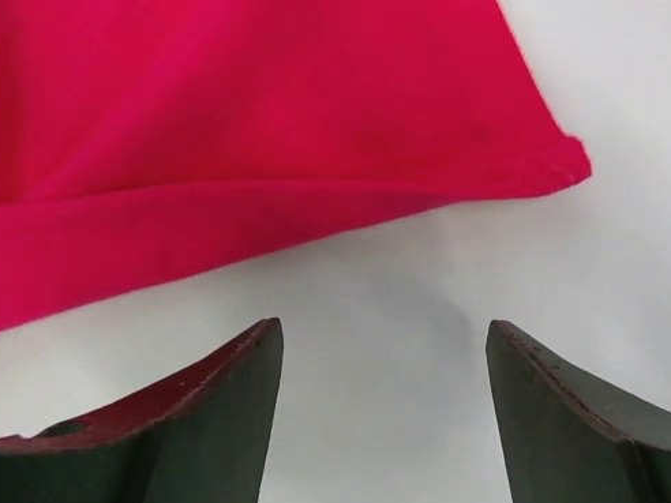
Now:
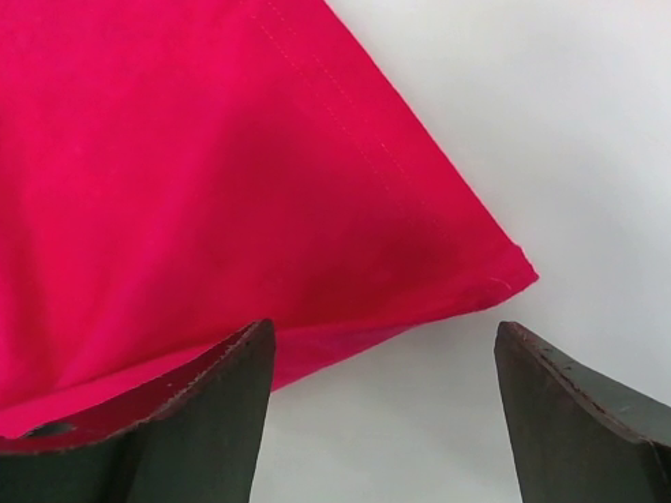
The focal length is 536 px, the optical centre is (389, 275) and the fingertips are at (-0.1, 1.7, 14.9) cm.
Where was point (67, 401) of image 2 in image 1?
[40, 217]
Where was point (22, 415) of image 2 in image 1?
out of view
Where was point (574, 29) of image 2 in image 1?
out of view
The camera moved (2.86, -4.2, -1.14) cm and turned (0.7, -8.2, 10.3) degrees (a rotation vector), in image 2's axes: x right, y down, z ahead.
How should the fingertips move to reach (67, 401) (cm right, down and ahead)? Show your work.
Match in image 1: (40, 217)
Lens distortion: small
Corrected for the turn = (40, 217) rotated by (-0.7, 8.2, -10.3) degrees = (137, 280)
Disparity in y = 280 - 401 = -121 px
Pixels from centre = 280 - 275 = 5 px
Depth = (focal length * move down - pixels from centre * move ahead) / disparity = (536 * (-4.2) - 5 * (-1.14)) / (-121) = (-2251.2 - (-5.7)) / (-121) = -2245.5 / (-121) = 18.6 cm
Right of the camera ≈ -11.4 cm
Down from the camera ≈ 4.4 cm
From the fingertips = (right, down, depth) - fingertips = (-11.4, 4.4, 18.6) - (-0.1, 1.7, 14.9) = (-11.3, 2.7, 3.7) cm
Between the fingers? no
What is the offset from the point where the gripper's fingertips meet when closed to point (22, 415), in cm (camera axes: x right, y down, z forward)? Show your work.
Match in image 1: out of view, so can't triangulate
Estimated depth ≈ 19.2 cm
Right of the camera ≈ -13.4 cm
Down from the camera ≈ 5.1 cm
From the fingertips = (right, down, depth) - fingertips = (-13.4, 5.1, 19.2) - (-0.1, 1.7, 14.9) = (-13.3, 3.4, 4.3) cm
Between the fingers? no
